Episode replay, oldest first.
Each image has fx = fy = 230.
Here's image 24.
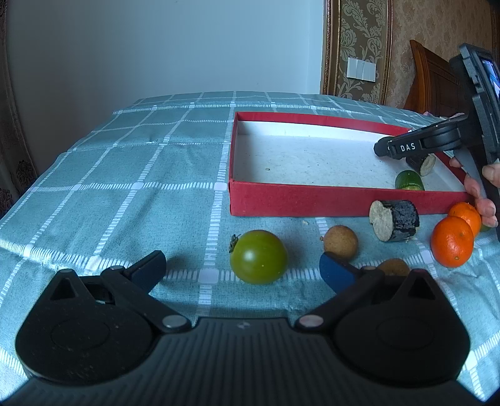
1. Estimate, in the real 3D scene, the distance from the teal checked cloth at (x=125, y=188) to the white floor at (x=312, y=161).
21.5 centimeters
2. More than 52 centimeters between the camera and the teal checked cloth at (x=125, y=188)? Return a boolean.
false
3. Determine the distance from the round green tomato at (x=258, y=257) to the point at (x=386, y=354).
9.0 centimeters
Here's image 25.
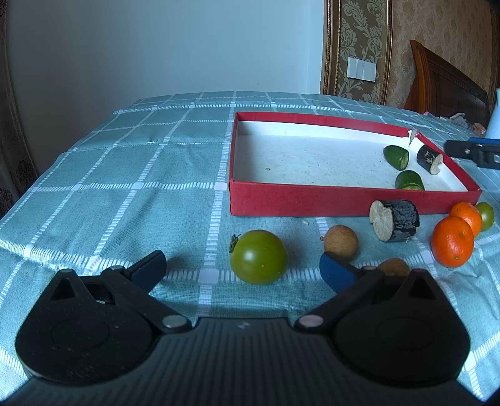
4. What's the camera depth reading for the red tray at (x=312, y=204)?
17.8 centimeters
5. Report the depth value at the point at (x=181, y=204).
20.8 centimeters
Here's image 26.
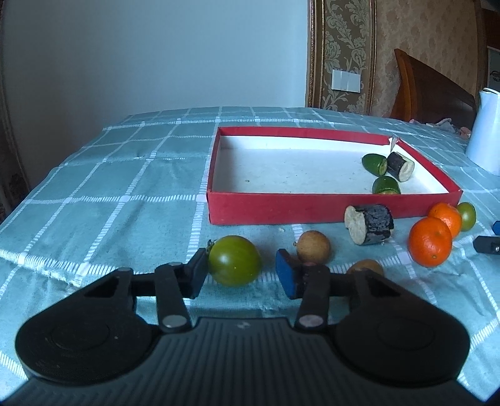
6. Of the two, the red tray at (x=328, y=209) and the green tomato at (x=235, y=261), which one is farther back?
the red tray
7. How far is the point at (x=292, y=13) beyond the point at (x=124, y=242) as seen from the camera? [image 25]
50.4 centimeters
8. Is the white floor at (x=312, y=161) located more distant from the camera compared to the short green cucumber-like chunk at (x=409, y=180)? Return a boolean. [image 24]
true
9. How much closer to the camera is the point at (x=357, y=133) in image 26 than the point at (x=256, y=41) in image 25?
36.6 centimeters
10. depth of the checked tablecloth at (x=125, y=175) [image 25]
24.9 centimeters
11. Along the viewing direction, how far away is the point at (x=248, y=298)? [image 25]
13.3 centimeters
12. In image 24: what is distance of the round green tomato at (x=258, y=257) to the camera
12.6 centimeters
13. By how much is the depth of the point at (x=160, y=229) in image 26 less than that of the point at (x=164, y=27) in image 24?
40.8 centimeters
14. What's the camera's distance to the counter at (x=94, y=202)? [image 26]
23.1 centimeters
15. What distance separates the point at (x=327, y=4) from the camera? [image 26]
64.8 centimeters
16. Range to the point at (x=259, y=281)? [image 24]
13.0 centimeters
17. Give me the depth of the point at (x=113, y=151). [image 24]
30.2 centimeters
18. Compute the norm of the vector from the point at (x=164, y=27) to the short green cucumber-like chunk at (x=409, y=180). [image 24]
82.5 centimeters
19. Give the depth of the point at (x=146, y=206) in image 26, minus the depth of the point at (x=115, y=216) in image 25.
3.7 centimeters
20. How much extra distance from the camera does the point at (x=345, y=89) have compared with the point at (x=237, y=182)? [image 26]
60.8 centimeters
